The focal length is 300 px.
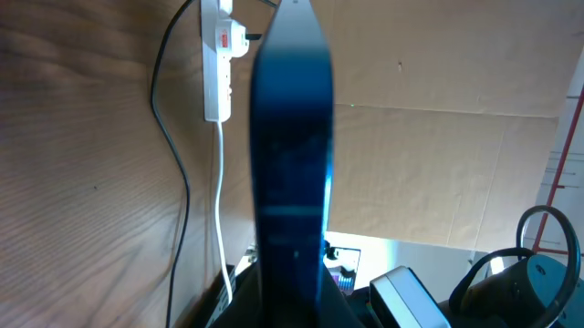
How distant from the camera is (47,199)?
21.8 centimetres

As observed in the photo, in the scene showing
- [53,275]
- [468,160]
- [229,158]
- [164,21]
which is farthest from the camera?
[468,160]

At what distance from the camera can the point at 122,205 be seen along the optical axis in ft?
0.984

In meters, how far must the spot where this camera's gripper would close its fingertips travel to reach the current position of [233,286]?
0.570

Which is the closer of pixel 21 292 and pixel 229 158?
pixel 21 292

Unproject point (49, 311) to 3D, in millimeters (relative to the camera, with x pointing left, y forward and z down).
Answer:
(190, 228, 114)

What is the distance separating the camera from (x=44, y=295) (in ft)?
0.730

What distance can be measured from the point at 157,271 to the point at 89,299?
11.0 cm

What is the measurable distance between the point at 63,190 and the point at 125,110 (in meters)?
0.098

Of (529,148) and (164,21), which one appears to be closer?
(164,21)

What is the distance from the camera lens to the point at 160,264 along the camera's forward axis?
0.381m

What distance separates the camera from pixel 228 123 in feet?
1.874

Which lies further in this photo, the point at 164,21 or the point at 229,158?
the point at 229,158

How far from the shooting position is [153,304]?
0.372 metres

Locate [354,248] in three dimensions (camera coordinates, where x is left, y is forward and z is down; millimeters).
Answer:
(-552, 2716, 771)

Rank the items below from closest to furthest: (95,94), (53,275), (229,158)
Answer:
(53,275) < (95,94) < (229,158)

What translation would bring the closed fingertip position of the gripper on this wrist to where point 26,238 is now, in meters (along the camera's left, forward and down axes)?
(0.186, 0.109, 0.018)

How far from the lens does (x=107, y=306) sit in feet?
0.952

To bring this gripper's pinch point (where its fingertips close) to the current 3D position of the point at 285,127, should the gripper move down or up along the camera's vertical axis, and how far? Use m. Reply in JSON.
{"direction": "up", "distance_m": 0.039}

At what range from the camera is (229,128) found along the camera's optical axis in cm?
58.0

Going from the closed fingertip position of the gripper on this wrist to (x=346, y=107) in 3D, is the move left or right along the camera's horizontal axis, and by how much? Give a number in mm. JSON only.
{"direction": "right", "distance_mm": 152}

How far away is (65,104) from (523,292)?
348mm

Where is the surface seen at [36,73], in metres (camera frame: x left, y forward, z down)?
(0.178, 0.202, -0.063)

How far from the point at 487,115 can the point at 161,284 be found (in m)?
0.865

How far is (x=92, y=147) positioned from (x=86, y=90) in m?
0.048

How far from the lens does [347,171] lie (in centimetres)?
91.2

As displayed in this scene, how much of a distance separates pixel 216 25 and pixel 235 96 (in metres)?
0.192
